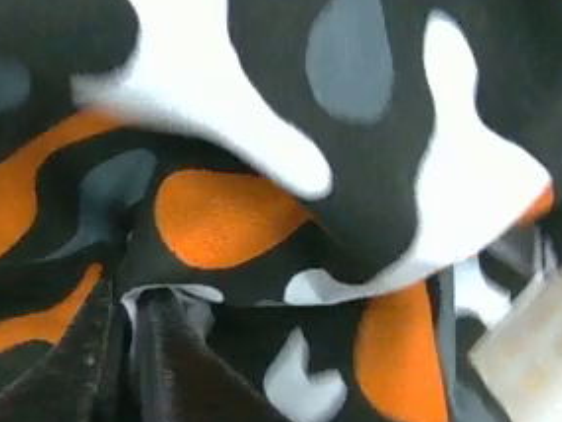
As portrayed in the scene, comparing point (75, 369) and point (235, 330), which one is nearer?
point (75, 369)

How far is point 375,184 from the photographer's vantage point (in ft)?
0.33

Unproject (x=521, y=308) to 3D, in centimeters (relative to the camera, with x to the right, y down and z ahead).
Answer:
(4.9, 2.1, 19.0)

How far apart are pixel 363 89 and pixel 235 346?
1.84 inches

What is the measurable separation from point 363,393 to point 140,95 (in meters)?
0.05

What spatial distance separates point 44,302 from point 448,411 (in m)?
0.06

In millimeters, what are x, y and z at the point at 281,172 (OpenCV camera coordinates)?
(0, -4, 99)

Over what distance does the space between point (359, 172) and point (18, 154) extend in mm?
43

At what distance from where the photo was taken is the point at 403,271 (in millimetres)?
106

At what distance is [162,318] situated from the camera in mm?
119

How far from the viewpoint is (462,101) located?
0.10 metres

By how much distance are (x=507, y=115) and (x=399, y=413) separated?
0.04 metres

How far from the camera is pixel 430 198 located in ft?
0.33

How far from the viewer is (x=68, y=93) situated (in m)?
0.10

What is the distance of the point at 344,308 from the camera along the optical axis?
12.7 cm

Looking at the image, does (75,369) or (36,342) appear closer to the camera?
(75,369)

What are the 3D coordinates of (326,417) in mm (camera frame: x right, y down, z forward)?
(6, 29, 122)

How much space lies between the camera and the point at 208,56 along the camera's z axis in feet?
0.31

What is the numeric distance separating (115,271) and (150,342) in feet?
0.08

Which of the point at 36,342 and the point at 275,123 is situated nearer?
the point at 275,123

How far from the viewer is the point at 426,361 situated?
123 mm
